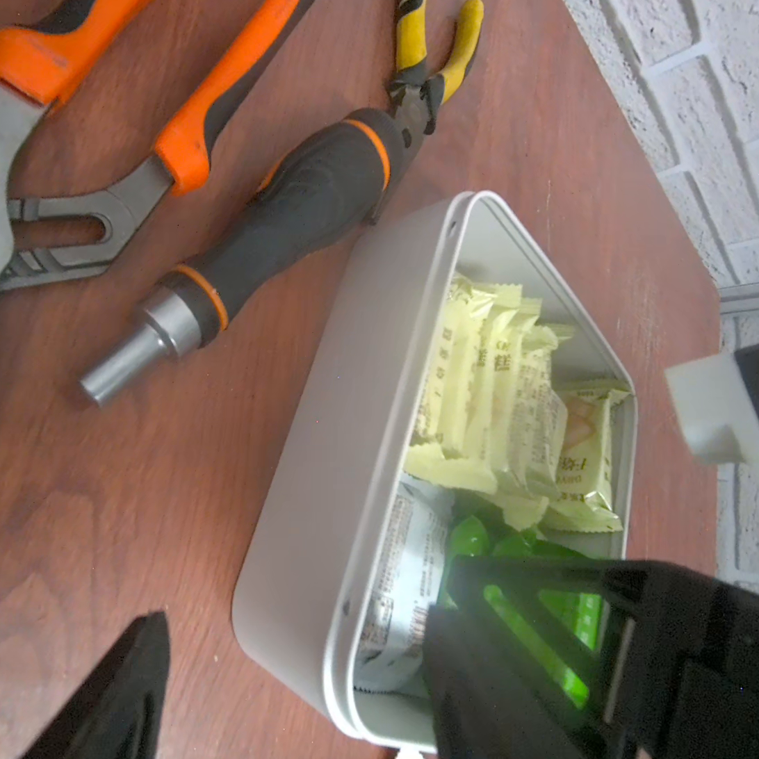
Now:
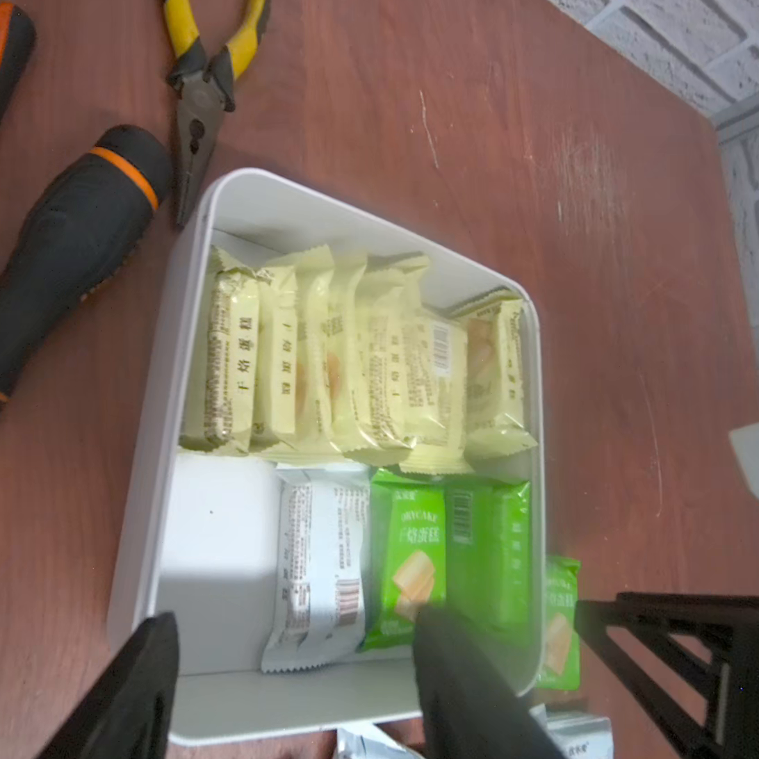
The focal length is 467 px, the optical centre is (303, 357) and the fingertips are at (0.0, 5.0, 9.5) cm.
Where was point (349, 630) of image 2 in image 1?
[409, 663]
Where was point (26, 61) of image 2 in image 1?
[305, 16]
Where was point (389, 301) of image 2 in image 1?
[538, 356]
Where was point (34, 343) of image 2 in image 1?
[261, 282]
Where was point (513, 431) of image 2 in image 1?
[602, 510]
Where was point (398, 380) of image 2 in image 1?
[528, 432]
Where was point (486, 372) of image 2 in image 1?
[581, 449]
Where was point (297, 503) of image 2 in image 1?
[400, 514]
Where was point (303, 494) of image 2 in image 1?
[406, 507]
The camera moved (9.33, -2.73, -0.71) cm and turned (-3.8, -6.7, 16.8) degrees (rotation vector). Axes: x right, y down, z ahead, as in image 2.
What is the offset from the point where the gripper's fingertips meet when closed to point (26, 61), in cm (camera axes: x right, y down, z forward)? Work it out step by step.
Match in image 1: (305, 16)
Lens distortion: small
Without the rotation = (305, 16) rotated by (3.8, 6.7, -16.8) degrees = (252, -25)
Parallax in x = 252 − 26 = 226 px
Pixels from centre = 252 − 303 = -51 px
Depth = (focal length × move right − pixels from centre × move ahead) / parallax = (467 × 9.33 − (-51) × (-0.71)) / 226 = (4357.11 − 36.21) / 226 = 4320.9 / 226 = 19.1 cm
Right of the camera ≈ -11.3 cm
Down from the camera ≈ -11.4 cm
Offset = (right, down, depth) − fingertips = (-11.3, -11.4, 19.1) − (0.0, 5.0, 9.5) = (-11.3, -16.4, 9.6) cm
Between the fingers? no
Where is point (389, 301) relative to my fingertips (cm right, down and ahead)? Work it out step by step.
Match in image 1: (538, 356)
Lens distortion: small
Without the rotation = (538, 356) rotated by (3.8, 6.7, -16.8) degrees = (596, 243)
Parallax in x = 596 − 389 = 207 px
Pixels from centre = 596 − 303 = 293 px
Depth = (focal length × move right − pixels from centre × move ahead) / parallax = (467 × 9.33 − 293 × (-0.71)) / 207 = (4357.11 − (-208.03)) / 207 = 4565.14 / 207 = 22.1 cm
Right of the camera ≈ 4.1 cm
Down from the camera ≈ -2.5 cm
Offset = (right, down, depth) − fingertips = (4.1, -2.5, 22.1) − (0.0, 5.0, 9.5) = (4.1, -7.5, 12.6) cm
Between the fingers? no
